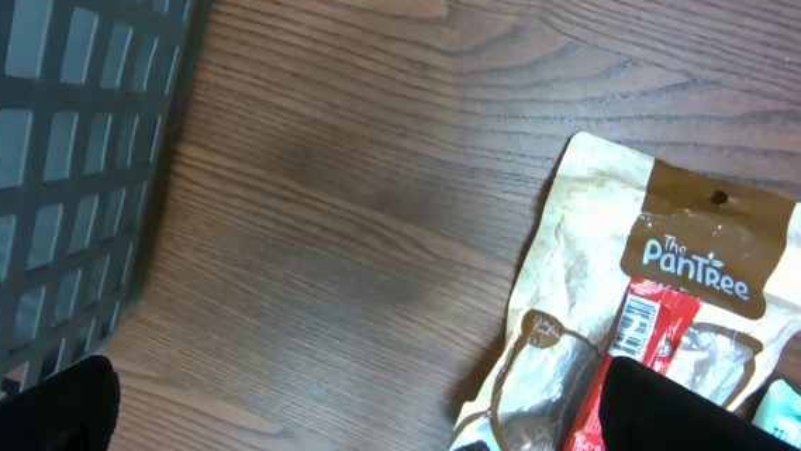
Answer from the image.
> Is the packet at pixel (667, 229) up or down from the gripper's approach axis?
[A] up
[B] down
[B] down
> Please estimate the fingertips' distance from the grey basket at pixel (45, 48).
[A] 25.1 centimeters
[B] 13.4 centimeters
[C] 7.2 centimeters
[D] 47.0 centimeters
[B] 13.4 centimeters
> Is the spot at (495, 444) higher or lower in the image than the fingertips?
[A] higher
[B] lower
[B] lower
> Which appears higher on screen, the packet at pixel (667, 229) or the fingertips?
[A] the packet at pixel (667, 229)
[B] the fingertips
[A] the packet at pixel (667, 229)
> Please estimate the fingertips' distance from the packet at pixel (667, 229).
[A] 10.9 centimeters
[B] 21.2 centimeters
[B] 21.2 centimeters
